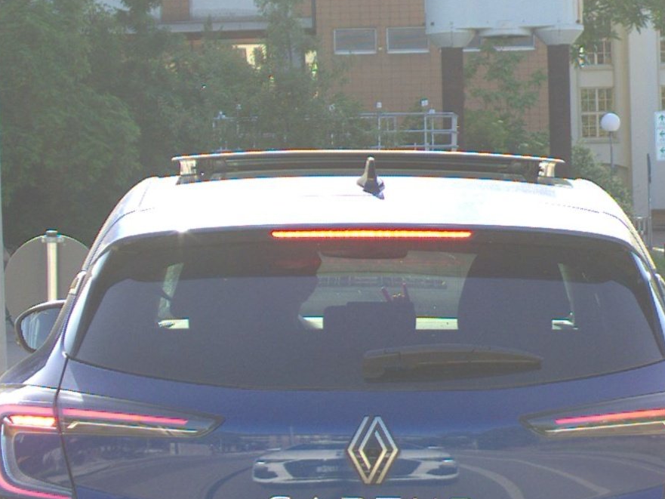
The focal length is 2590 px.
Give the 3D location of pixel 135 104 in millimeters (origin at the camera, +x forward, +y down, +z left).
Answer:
(55229, -3058, 4176)

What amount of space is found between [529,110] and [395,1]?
13820 millimetres

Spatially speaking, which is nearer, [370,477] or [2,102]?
[370,477]

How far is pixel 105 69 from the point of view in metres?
53.4

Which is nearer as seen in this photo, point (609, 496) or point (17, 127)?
point (609, 496)

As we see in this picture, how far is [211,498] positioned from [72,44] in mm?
48531

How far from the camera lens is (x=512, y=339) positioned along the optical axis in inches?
193

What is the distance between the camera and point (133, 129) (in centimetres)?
5413

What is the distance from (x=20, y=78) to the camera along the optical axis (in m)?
52.8

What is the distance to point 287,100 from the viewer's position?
4121cm

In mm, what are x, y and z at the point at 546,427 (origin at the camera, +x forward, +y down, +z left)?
(4928, 338, -409)

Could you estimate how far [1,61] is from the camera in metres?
52.7

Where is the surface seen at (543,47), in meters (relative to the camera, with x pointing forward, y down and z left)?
(66.88, -5.18, -5.46)

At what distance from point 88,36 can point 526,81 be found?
18599 mm

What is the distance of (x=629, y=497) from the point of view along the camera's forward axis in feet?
16.1

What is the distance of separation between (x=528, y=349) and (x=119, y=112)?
49.5m

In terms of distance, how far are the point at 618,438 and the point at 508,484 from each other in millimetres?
244

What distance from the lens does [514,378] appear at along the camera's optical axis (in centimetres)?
496

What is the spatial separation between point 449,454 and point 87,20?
4941 cm

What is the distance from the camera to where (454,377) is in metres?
4.94

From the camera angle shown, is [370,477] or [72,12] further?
[72,12]
